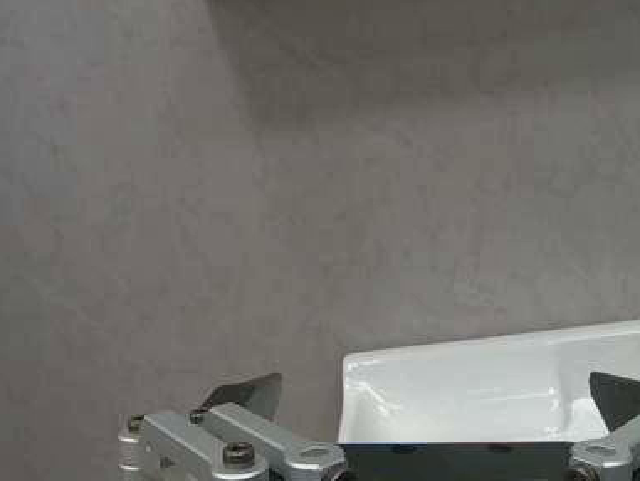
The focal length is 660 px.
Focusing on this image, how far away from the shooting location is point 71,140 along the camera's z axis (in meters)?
0.667

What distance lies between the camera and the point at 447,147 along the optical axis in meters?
0.616

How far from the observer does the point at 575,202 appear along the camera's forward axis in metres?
0.613

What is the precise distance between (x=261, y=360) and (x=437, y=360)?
0.186m

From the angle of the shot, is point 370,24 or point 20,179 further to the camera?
point 20,179

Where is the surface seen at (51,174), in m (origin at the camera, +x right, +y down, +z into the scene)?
(-0.260, -0.065, 0.679)

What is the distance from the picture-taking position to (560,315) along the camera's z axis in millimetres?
648

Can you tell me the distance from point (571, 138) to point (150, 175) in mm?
407

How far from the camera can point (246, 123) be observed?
63.7cm

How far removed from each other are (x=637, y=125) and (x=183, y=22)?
430 mm

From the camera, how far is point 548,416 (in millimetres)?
611

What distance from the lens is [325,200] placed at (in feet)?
2.125

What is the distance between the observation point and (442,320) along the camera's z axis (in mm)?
667

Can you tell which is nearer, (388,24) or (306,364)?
(388,24)

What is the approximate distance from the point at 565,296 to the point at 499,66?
0.780 ft

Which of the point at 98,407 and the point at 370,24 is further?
the point at 98,407

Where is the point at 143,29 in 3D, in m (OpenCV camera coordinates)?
(-0.160, -0.194, 0.626)

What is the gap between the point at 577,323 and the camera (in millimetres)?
648

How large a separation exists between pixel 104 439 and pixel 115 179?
29.6cm

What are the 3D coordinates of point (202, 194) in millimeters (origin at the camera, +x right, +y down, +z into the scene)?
(-113, -45, 663)

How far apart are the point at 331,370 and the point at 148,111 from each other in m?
0.316
